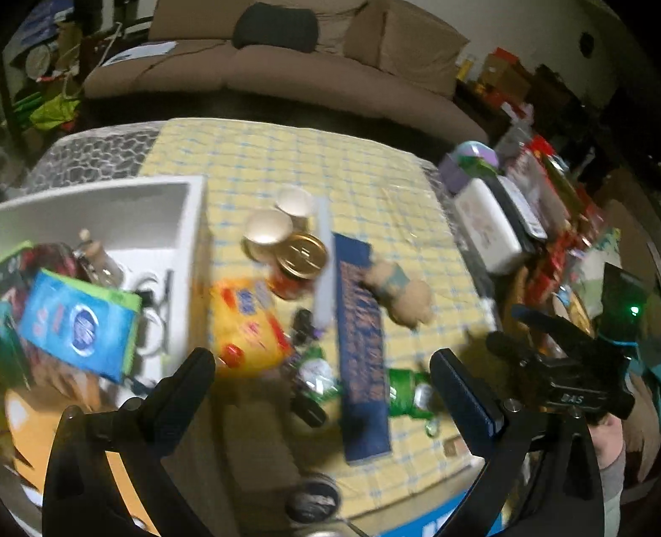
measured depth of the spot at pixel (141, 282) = 21.6cm
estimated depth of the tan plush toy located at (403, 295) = 28.0cm
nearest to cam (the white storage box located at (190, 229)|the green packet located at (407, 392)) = the white storage box
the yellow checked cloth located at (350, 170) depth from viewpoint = 43.1cm
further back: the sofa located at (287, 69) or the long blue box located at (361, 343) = the sofa
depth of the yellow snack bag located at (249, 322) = 21.3cm
